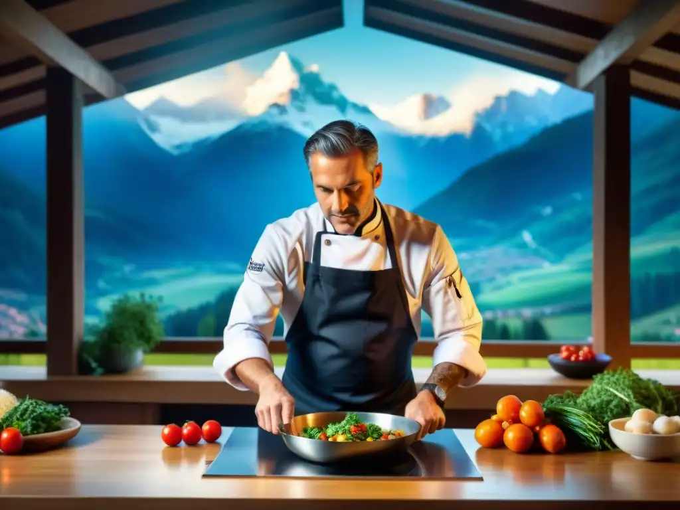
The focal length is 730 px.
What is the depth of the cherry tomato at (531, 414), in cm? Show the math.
Opposite edges: (531, 400), (531, 428)
Actual size ~ 9.7 cm
Size in the image = 428 - 400 = 28 px
Depth = focal length * actual size / size in the image = 730 * 9.7 / 28 = 252.9 cm
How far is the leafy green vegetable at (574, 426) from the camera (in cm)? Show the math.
Opposite edges: (553, 405), (611, 449)
Actual size ~ 25.2 cm
Size in the image = sqrt((611 - 553)**2 + (449 - 405)**2) = 73 px
Depth = focal length * actual size / size in the image = 730 * 25.2 / 73 = 252.0 cm
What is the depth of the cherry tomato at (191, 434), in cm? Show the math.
Opposite edges: (191, 421), (191, 445)
Actual size ~ 8.4 cm
Size in the image = 445 - 421 = 24 px
Depth = focal length * actual size / size in the image = 730 * 8.4 / 24 = 255.5 cm
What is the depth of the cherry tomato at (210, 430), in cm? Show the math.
Opposite edges: (211, 419), (211, 443)
Actual size ~ 8.2 cm
Size in the image = 443 - 419 = 24 px
Depth = focal length * actual size / size in the image = 730 * 8.2 / 24 = 249.4 cm
